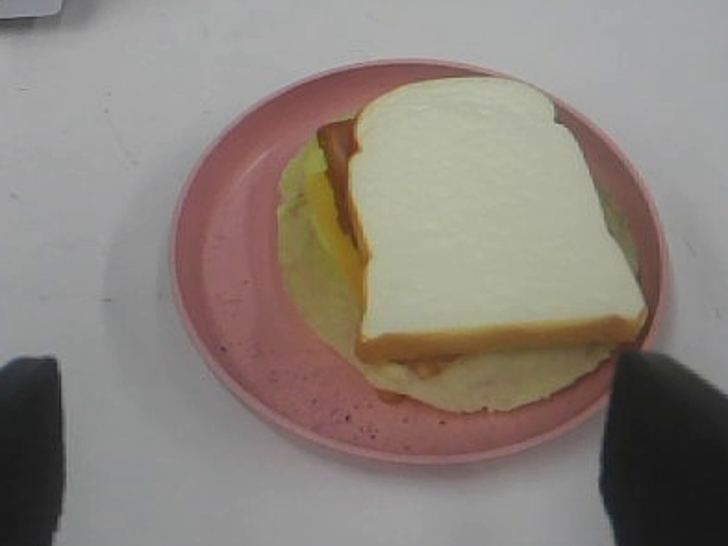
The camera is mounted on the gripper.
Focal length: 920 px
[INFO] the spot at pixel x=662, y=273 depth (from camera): 39.8 centimeters
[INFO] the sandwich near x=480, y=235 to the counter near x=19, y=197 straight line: 23.2 centimeters
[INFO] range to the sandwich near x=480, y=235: 37.2 centimeters
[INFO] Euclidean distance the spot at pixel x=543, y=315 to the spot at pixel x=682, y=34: 24.2 centimeters
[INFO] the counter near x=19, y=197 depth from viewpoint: 45.1 centimeters
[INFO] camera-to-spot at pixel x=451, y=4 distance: 52.7 centimeters
